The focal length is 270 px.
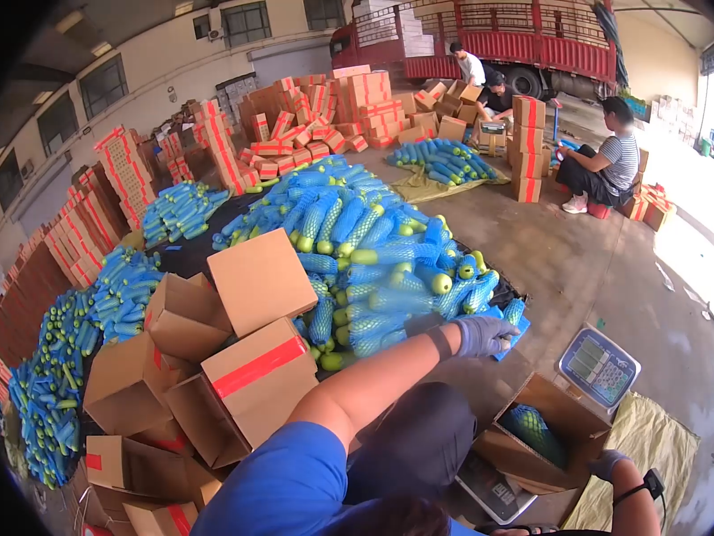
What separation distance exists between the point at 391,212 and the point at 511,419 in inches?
34.68

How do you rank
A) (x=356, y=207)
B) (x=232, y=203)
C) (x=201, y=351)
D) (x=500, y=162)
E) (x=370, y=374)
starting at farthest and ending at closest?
(x=232, y=203) → (x=500, y=162) → (x=356, y=207) → (x=201, y=351) → (x=370, y=374)

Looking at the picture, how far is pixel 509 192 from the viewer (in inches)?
65.78

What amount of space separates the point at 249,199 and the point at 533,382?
8.419 ft

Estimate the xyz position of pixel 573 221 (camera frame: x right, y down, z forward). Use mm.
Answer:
(1370, -308, 1325)

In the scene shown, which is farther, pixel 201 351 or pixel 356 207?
pixel 356 207

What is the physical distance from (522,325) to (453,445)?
758 millimetres

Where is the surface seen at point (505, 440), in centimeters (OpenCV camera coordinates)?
(31.6, 37.6, 44.4)

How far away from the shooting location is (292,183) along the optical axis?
1226 mm

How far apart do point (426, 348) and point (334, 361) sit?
0.622 m

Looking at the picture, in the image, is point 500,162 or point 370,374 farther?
point 500,162

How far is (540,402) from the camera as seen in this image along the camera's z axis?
1.697ft

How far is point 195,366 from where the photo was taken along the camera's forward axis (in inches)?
31.30

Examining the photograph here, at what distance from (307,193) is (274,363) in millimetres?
784

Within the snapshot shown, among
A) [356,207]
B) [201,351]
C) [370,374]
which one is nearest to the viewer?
[370,374]

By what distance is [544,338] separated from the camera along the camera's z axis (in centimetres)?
89.2

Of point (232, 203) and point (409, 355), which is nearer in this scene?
point (409, 355)

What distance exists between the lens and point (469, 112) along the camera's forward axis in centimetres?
238.3

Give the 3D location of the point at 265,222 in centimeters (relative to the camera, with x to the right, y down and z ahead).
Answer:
(-46.7, -22.8, 132.8)

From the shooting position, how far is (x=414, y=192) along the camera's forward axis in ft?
6.001

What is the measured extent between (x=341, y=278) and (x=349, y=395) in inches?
26.76

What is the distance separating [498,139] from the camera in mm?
2023

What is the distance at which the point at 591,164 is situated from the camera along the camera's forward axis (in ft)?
3.660
